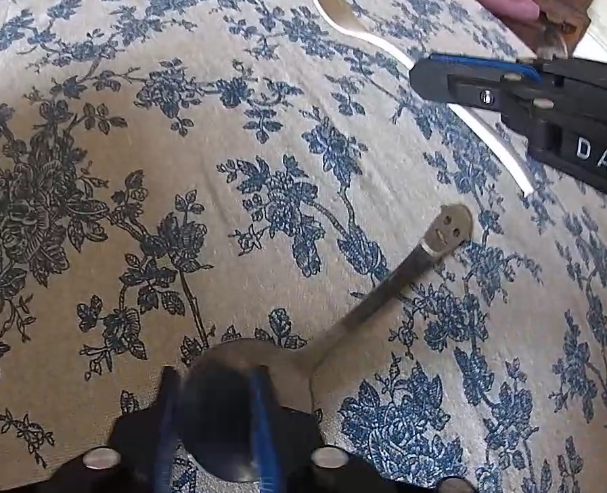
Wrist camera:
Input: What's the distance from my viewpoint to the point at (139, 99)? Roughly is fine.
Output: 18 cm
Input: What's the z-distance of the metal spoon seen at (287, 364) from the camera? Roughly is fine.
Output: 13 cm
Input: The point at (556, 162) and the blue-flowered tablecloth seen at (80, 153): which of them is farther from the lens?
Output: the blue-flowered tablecloth seen at (80, 153)
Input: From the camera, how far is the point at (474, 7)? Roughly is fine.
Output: 39 cm
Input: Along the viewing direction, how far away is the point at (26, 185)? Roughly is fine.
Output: 14 cm
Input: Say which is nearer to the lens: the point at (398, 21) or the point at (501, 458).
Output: the point at (501, 458)
